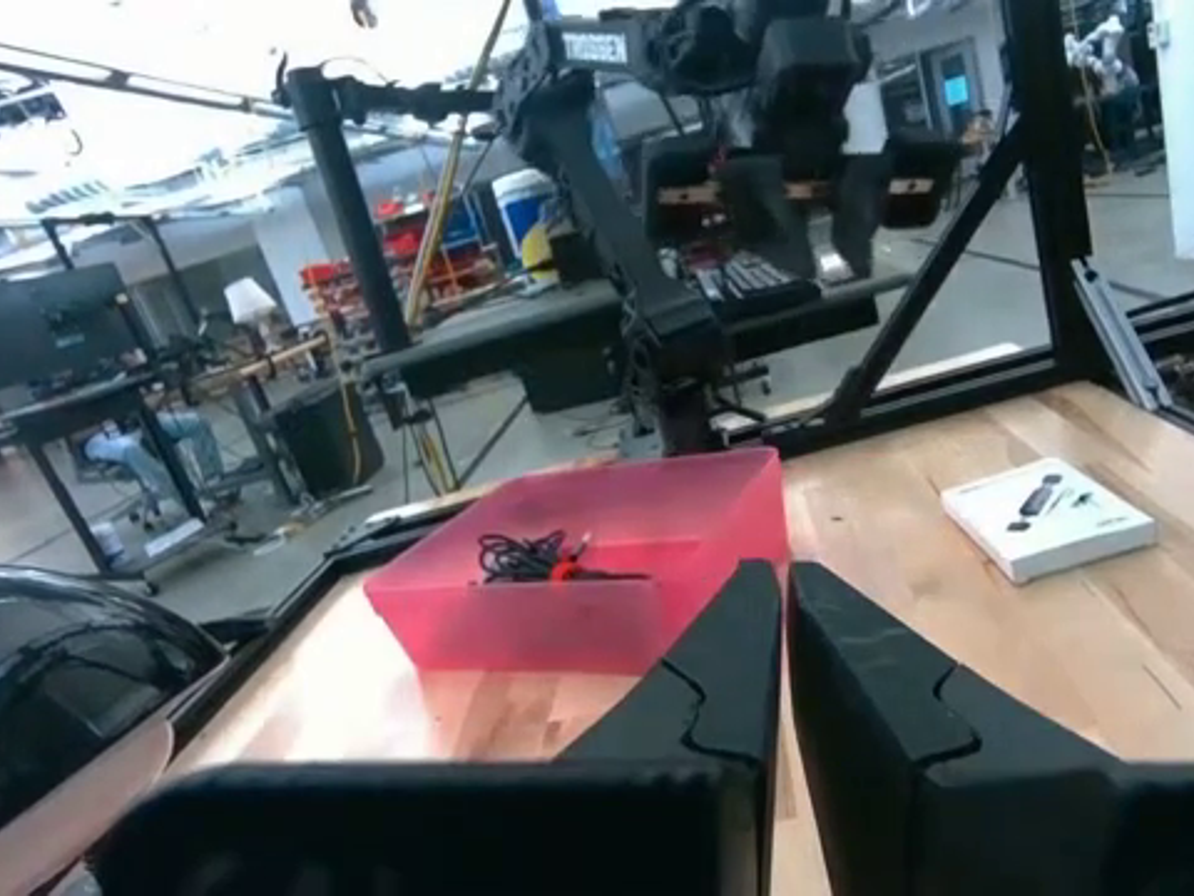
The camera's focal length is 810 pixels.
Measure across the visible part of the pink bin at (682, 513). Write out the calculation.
Physical size ≈ 28.3 cm
Edges: (370, 598), (787, 550)
Size in pixels = √((787 − 370)² + (598 − 550)²) = 420 px
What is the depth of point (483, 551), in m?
0.610
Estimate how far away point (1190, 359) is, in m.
0.736
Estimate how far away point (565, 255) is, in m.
1.315
